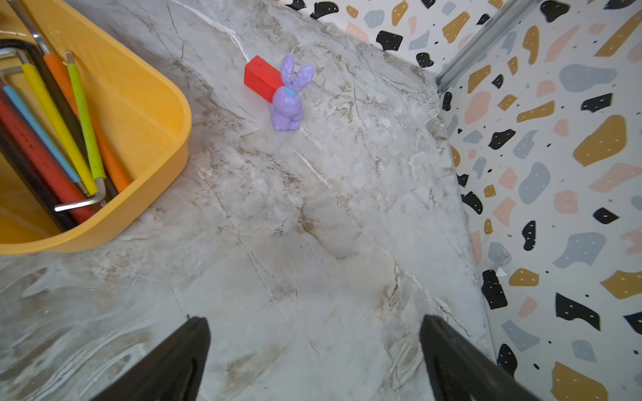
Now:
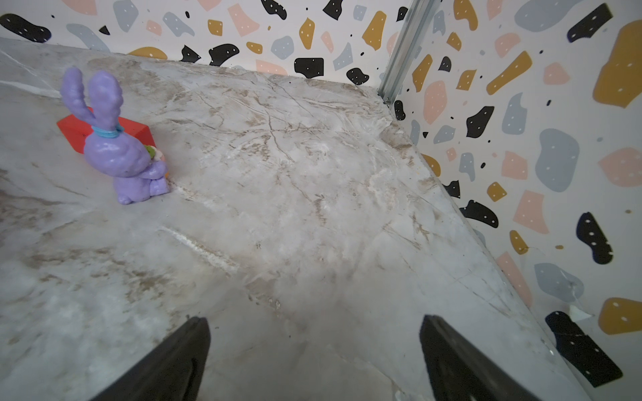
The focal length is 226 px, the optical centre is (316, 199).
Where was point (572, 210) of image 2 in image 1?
[527, 217]
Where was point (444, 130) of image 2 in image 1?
[474, 134]
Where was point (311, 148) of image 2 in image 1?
[379, 122]
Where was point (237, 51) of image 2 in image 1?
[336, 10]
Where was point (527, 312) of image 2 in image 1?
[473, 263]
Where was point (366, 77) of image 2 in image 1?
[431, 63]
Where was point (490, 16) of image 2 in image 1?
[546, 59]
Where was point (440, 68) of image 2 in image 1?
[493, 82]
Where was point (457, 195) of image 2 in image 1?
[463, 185]
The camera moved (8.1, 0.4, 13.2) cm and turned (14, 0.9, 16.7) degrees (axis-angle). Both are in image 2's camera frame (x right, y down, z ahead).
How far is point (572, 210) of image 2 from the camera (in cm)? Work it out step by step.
Same point in image 1: (527, 217)
Lens distortion: small
With the camera's turn undone = (527, 217) rotated by (-14, -0.9, -16.7) degrees = (528, 211)
Parallax in x = 528 - 572 = -44 px
Pixels from centre = 528 - 316 = 212 px
Depth = (focal length * move right - pixels from centre * move ahead) / parallax = (226 * 8.1 - 212 * 13.2) / (-44) = (1830.6 - 2798.4) / (-44) = -967.8 / (-44) = 22.0 cm
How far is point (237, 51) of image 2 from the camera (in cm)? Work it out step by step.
Same point in image 1: (336, 10)
Lens distortion: small, but non-square pixels can throw off triangulation
Depth by eye ~ 37.0 cm
